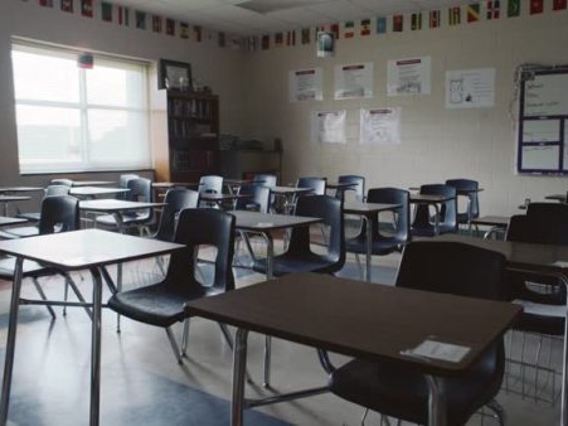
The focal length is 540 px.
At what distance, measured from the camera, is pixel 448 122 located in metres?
6.63

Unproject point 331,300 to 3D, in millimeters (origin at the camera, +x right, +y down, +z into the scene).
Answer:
(128, 233, 1419)

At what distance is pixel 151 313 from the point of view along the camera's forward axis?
2.22m

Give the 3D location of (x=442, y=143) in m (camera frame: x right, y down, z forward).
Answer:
(2.02, -0.89, 6.71)

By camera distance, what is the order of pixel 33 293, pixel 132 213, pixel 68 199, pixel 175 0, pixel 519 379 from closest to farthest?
pixel 519 379, pixel 68 199, pixel 33 293, pixel 132 213, pixel 175 0

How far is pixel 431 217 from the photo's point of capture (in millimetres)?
5568

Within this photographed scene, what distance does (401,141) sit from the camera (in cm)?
707

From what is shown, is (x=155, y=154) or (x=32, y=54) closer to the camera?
(x=32, y=54)

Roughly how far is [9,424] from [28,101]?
4798 millimetres

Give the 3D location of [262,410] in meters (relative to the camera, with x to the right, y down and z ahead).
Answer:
(-0.09, 0.83, 2.28)

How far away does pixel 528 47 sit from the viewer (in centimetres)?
595

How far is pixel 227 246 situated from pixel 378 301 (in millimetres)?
1147

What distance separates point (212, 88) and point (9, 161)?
125 inches

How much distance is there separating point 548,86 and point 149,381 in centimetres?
534

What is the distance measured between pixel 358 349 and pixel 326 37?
4.67 metres

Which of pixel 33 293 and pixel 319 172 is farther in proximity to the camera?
pixel 319 172

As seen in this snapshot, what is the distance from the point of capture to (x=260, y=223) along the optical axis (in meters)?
2.82

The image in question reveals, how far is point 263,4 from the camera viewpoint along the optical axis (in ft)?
22.1

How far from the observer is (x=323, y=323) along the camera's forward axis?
4.03 feet

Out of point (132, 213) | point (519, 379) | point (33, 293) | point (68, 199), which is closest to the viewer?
point (519, 379)

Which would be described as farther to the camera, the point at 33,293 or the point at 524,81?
the point at 524,81

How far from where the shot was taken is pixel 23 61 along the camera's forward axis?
611 centimetres

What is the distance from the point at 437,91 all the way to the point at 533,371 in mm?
4729
